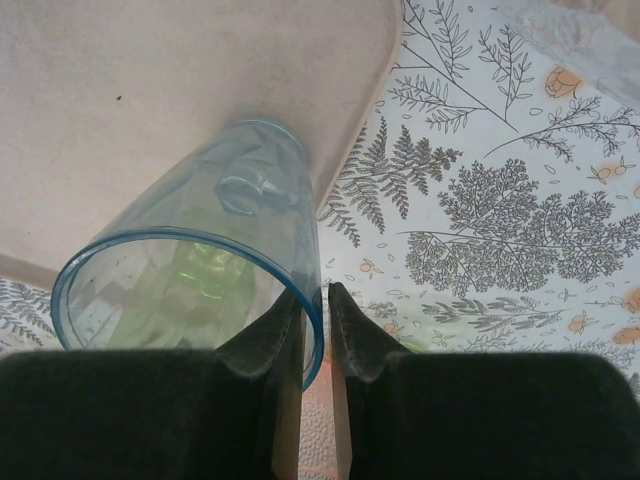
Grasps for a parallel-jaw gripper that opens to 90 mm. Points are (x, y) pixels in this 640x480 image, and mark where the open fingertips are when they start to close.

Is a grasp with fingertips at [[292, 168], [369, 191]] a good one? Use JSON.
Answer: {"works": true}

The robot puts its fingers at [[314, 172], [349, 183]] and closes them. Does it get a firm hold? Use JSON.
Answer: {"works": true}

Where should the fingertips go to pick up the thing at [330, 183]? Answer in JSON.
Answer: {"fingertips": [[312, 171], [350, 186]]}

